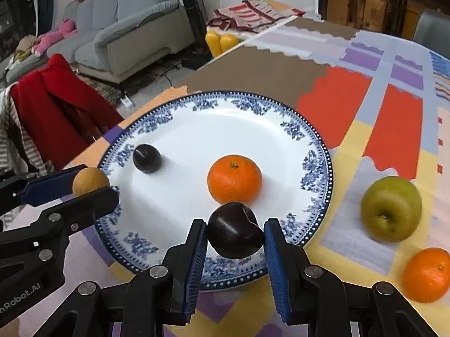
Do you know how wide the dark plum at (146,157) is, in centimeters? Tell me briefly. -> The dark plum at (146,157) is roughly 3.0cm across.
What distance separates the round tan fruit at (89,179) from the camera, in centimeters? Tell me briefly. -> The round tan fruit at (89,179) sits 13.6cm from the camera.
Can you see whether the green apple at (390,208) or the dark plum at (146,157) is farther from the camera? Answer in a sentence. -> When the green apple at (390,208) and the dark plum at (146,157) are compared by camera distance, the farther is the dark plum.
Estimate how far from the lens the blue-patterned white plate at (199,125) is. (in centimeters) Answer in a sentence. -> As far as I can tell, the blue-patterned white plate at (199,125) is 25.7cm from the camera.
